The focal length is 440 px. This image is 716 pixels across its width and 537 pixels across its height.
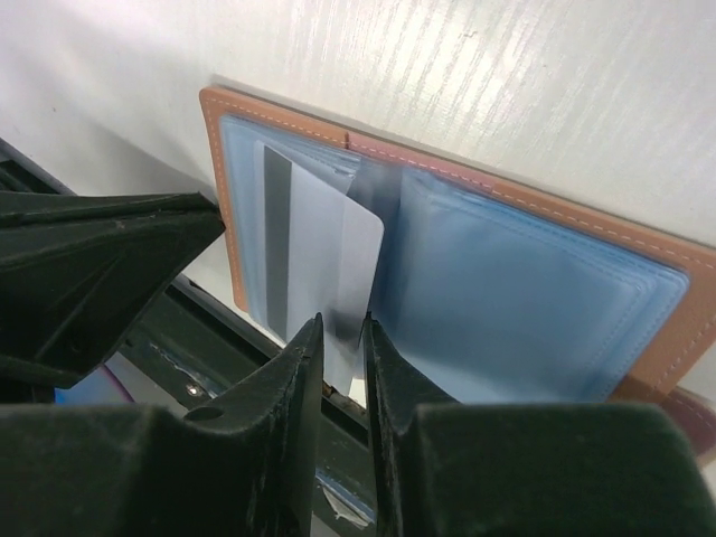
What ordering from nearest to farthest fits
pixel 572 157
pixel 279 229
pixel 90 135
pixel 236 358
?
pixel 572 157 < pixel 279 229 < pixel 90 135 < pixel 236 358

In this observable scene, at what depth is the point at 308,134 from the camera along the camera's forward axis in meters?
0.134

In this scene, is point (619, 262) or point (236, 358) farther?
point (236, 358)

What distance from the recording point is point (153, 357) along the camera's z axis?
1.049 ft

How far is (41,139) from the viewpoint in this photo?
0.239 meters

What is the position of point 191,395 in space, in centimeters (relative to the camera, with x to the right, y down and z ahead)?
(-12.3, 9.0, 31.7)

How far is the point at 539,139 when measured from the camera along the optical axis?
0.329 feet

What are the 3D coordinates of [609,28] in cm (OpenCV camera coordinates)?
(4.8, -4.6, 8.3)

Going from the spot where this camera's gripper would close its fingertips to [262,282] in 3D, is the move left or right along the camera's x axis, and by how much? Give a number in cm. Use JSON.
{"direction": "left", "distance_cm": 3.5}

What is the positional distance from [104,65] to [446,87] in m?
0.147

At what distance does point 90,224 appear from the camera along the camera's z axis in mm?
153

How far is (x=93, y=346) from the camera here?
0.173 meters

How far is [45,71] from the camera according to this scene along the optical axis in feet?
0.658

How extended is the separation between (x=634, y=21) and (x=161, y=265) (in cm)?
16.5

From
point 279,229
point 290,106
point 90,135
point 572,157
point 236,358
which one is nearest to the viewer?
point 572,157

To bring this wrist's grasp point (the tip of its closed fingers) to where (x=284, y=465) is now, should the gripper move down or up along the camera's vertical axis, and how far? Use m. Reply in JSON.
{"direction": "down", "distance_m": 0.019}

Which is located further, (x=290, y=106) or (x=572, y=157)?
(x=290, y=106)

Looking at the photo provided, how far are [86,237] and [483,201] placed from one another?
0.131 m

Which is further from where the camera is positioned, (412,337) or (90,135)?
(90,135)

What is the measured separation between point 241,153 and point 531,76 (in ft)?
0.316

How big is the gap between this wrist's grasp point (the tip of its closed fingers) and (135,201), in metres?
0.092

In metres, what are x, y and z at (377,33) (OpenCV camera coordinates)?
(0.004, -0.059, 0.108)

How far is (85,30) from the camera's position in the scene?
0.169m

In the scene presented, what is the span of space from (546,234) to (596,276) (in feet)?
0.050

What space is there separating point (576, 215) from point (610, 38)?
0.038m

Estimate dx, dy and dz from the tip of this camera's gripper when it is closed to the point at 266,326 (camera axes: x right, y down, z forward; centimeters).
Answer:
(-3.6, 0.5, 4.7)

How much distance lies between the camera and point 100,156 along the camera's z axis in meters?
0.214
